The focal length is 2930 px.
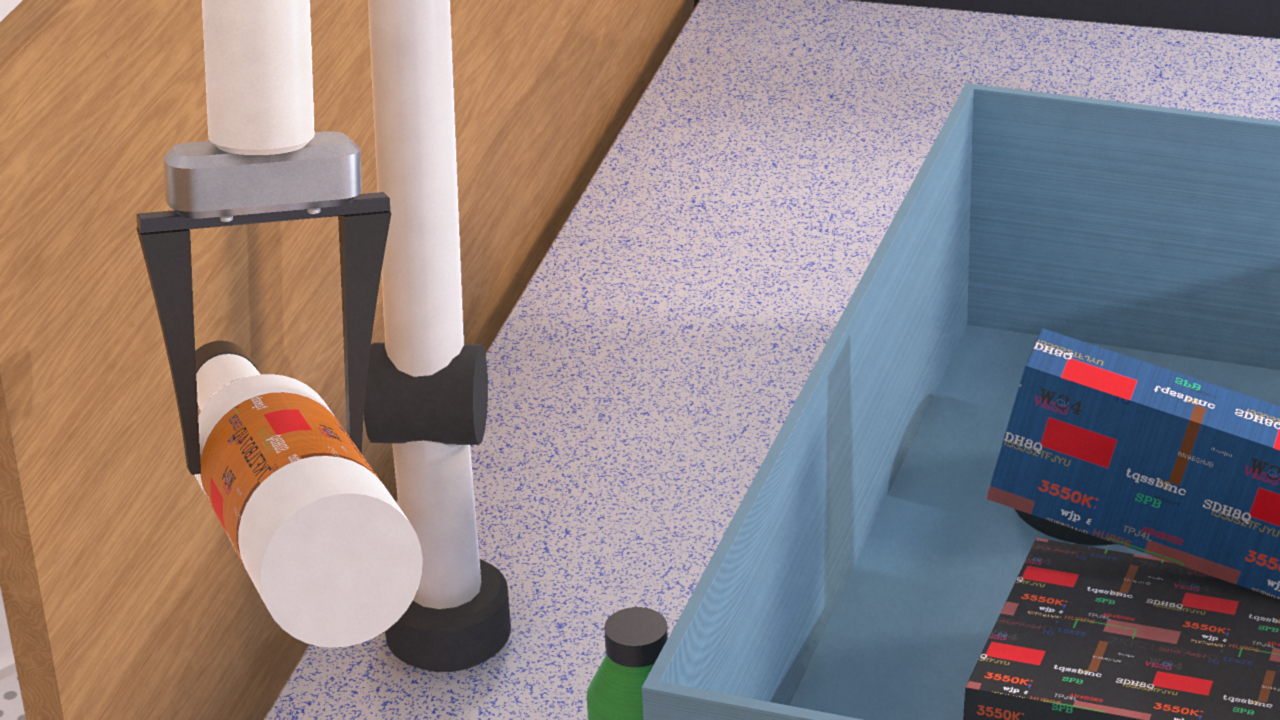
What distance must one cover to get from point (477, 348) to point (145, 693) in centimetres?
24.2

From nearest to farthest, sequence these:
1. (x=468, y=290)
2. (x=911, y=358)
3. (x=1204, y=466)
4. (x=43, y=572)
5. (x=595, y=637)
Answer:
(x=43, y=572), (x=1204, y=466), (x=595, y=637), (x=911, y=358), (x=468, y=290)

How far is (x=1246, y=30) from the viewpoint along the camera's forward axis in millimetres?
2180

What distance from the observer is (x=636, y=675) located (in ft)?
4.551

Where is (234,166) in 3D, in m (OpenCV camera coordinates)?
(-0.153, -0.073, 1.108)

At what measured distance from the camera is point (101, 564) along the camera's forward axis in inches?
53.92

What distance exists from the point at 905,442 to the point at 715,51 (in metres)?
0.555

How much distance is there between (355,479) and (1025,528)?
67.9cm

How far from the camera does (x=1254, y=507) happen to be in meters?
1.473

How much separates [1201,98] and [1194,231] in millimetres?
363

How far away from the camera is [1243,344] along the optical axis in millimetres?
1792

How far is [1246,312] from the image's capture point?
5.839 feet

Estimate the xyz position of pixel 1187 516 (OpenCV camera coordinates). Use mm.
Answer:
(278, 79, 1490)

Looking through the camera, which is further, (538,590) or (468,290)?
(468,290)

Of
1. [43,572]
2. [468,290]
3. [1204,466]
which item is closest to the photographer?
[43,572]

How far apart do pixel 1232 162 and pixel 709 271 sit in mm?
365

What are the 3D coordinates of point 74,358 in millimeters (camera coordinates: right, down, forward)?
(-254, -1, 1316)

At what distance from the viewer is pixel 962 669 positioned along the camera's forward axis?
1560mm

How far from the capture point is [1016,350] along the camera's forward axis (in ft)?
5.982

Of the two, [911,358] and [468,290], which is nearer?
[911,358]

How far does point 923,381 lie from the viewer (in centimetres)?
174.8

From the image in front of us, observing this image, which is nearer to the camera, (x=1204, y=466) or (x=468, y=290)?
(x=1204, y=466)

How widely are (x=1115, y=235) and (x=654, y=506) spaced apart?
13.10 inches
